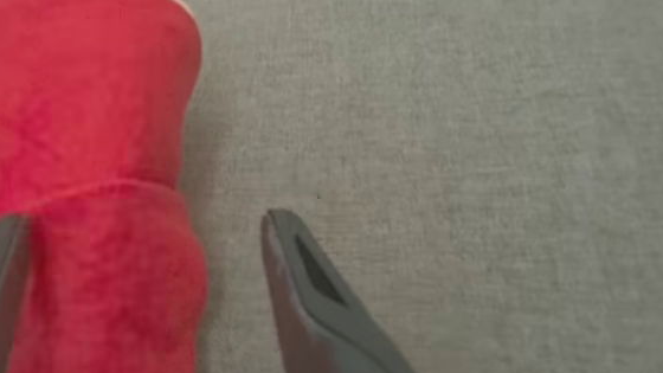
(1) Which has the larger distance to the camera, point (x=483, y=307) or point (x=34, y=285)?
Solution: point (x=483, y=307)
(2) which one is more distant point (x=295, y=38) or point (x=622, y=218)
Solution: point (x=295, y=38)
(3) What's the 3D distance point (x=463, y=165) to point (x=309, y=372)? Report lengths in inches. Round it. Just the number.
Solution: 3
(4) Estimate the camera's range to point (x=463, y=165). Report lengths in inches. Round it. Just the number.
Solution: 6
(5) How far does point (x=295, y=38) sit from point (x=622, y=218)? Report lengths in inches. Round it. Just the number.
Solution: 4
